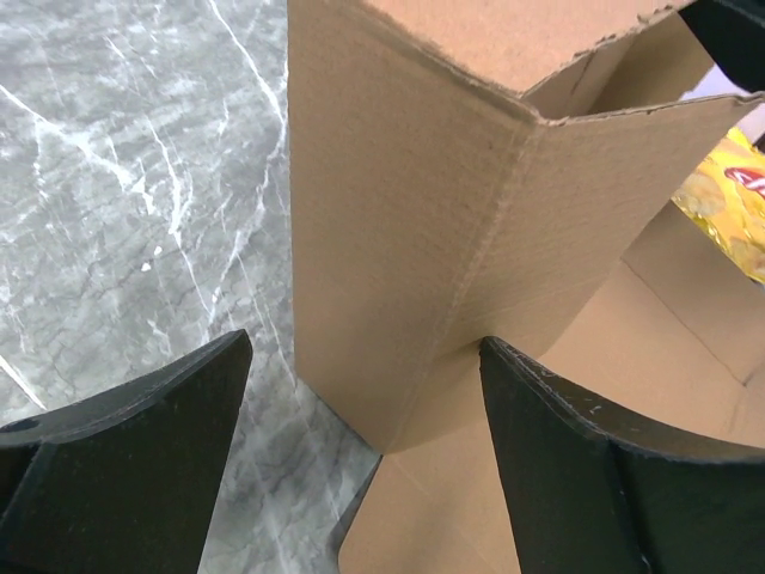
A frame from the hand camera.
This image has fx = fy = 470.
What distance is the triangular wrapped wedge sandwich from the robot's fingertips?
I'd need a view that shows the triangular wrapped wedge sandwich, and this one doesn't.
What lateral offset separates the yellow chip bag at column 728, row 203 from the gripper's fingertips?
302 mm right
